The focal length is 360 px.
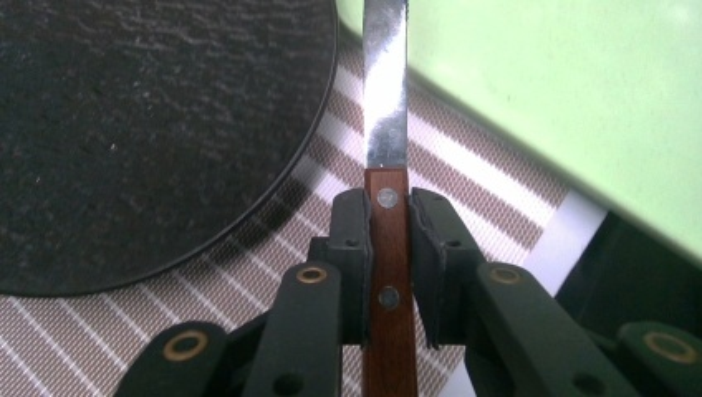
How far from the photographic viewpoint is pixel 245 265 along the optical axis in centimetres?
15.1

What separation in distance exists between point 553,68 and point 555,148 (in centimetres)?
4.0

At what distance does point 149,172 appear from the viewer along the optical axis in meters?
0.151

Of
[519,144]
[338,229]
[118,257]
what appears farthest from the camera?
[519,144]

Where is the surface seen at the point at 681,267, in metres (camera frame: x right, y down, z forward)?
(0.131, 0.027, 0.141)

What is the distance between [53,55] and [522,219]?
0.743 ft

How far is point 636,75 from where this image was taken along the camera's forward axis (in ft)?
0.531

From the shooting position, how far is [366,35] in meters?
0.108

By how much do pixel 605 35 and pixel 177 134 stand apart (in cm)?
20.1

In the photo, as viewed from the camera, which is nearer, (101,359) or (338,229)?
(338,229)

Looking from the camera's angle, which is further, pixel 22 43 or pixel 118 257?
pixel 22 43

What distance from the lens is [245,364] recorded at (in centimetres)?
6.1

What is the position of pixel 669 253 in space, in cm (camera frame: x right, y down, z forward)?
(12.7, 2.2, 14.3)

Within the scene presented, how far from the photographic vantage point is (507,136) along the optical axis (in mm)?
158

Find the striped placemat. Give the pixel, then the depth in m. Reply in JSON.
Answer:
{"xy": [464, 177], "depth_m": 0.156}

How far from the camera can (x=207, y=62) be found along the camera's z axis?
6.52 inches

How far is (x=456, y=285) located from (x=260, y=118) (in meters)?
0.110

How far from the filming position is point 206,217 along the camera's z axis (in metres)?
0.136
